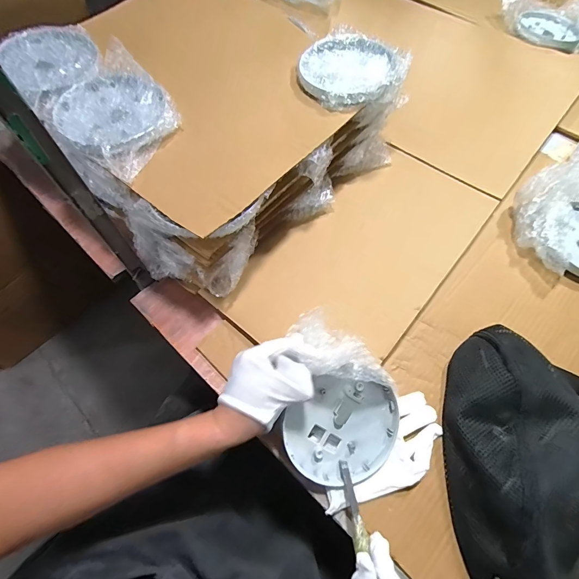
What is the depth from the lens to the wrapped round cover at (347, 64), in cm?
47.0
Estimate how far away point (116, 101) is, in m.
0.410
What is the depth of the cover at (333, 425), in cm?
38.2
